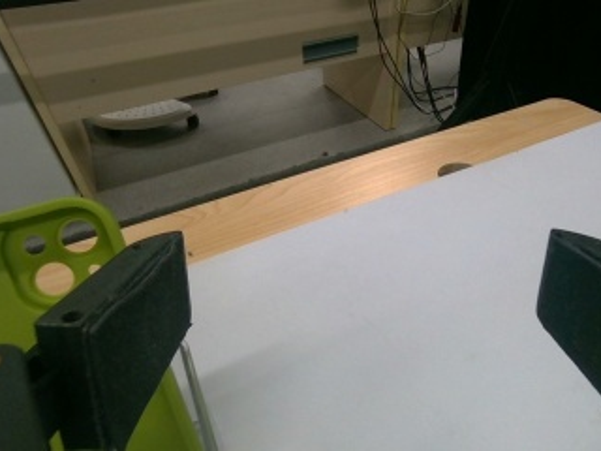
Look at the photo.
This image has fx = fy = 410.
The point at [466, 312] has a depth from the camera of 10.4 inches.
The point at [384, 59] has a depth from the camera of 60.1 inches.
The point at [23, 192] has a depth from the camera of 49.0 inches.
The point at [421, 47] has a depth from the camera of 61.0 inches.
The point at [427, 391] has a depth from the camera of 8.9 inches.
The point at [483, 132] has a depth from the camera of 18.7 inches.
